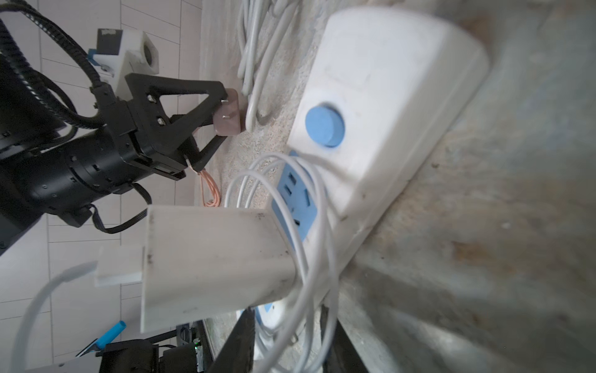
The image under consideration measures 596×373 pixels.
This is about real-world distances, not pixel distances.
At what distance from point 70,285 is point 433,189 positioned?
0.759 m

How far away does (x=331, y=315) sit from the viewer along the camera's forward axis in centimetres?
7.8

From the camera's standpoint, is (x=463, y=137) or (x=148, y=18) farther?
(x=148, y=18)

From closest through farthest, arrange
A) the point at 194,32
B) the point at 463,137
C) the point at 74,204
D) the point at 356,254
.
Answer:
the point at 463,137, the point at 356,254, the point at 74,204, the point at 194,32

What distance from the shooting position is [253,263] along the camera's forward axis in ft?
0.293

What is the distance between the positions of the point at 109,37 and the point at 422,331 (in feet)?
1.095

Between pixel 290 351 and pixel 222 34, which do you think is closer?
pixel 290 351

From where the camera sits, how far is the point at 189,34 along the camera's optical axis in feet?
1.840

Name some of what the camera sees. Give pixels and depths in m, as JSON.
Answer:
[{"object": "blue port panel", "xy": [297, 199], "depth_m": 0.097}, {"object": "pink plug", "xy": [230, 125], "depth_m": 0.215}, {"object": "white adapter", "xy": [210, 255], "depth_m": 0.084}]

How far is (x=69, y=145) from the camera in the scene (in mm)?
196

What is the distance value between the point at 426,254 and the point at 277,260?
0.193 ft

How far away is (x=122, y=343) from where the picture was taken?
12.81 inches

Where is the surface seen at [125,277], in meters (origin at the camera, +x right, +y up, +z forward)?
(-0.061, -0.027, 0.079)

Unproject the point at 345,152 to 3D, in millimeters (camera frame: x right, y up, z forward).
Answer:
(20, 16, 73)

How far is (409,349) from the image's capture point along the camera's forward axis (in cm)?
8.0

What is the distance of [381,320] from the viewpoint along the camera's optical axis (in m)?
0.091

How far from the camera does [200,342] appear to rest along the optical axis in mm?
380

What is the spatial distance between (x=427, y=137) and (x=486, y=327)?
56mm
